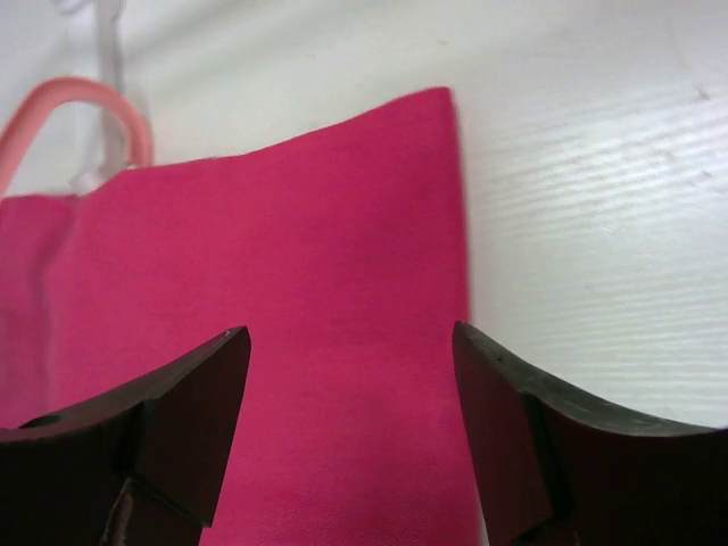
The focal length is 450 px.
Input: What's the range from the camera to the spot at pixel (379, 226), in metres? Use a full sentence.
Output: The estimated depth of the spot at pixel (379, 226) from the camera is 0.239 m.
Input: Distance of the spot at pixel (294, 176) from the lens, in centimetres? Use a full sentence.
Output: The spot at pixel (294, 176) appears at a camera distance of 26.9 cm.
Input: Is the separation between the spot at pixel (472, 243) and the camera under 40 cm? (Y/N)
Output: Y
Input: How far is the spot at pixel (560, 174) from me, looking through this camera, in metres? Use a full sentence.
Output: In camera coordinates, the spot at pixel (560, 174) has a depth of 0.210 m.
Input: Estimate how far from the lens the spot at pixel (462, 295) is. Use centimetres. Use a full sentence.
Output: The depth of the spot at pixel (462, 295) is 21.9 cm.
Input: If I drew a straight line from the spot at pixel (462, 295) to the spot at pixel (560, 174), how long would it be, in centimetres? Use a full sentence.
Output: The distance of the spot at pixel (462, 295) from the spot at pixel (560, 174) is about 7.3 cm.
